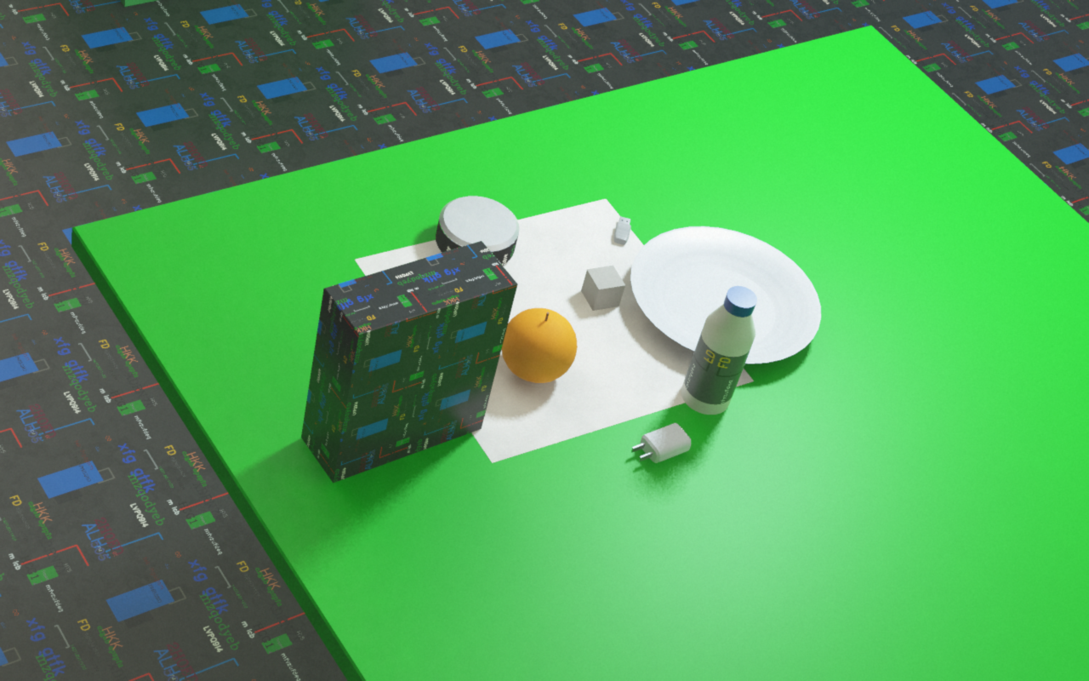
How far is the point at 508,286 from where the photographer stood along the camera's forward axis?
163.0 cm

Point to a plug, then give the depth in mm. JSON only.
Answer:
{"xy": [664, 443], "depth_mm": 1777}

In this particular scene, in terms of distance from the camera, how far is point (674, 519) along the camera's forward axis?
173.6 centimetres

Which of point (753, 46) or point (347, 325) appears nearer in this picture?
point (347, 325)

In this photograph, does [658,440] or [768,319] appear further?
[768,319]

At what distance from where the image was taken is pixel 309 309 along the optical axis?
1.839 m

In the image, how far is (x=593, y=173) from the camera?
207.8cm

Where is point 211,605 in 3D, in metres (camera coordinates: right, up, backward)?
(-0.469, -0.373, -2.600)

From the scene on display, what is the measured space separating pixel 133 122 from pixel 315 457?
1753mm

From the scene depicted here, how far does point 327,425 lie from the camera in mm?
1658

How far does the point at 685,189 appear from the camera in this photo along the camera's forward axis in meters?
2.090

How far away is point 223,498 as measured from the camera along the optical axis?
2.739 m

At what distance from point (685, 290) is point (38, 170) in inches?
62.63

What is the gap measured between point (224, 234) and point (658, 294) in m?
0.454

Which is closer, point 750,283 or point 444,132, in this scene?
point 750,283

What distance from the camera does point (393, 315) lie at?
1.576 metres

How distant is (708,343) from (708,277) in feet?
0.684

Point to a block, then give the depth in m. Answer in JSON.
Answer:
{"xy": [602, 288], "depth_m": 1.898}

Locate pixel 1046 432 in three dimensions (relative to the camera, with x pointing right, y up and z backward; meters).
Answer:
(0.521, -0.095, -1.921)
